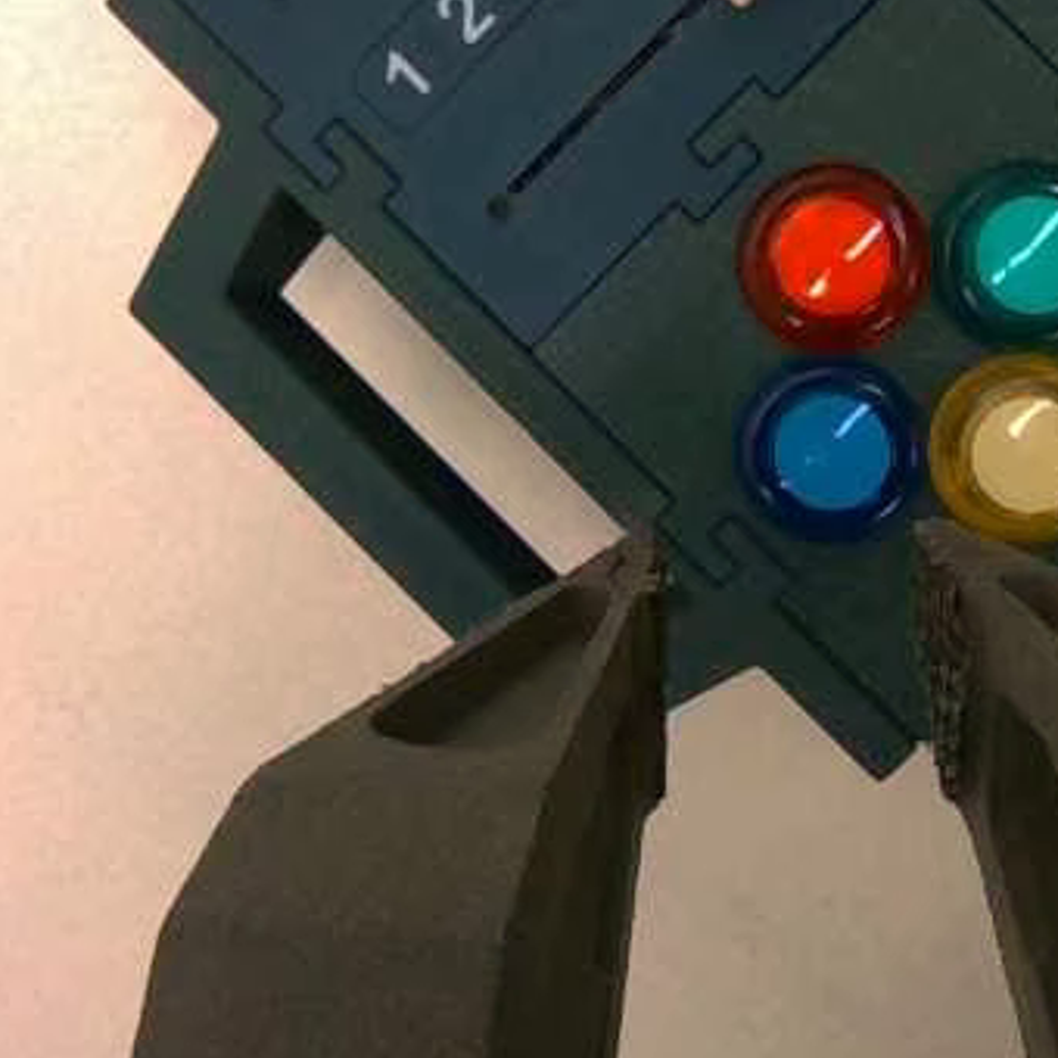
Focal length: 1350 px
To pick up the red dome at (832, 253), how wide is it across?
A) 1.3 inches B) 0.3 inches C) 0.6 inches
A) 1.3 inches
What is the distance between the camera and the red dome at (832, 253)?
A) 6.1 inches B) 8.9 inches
B) 8.9 inches
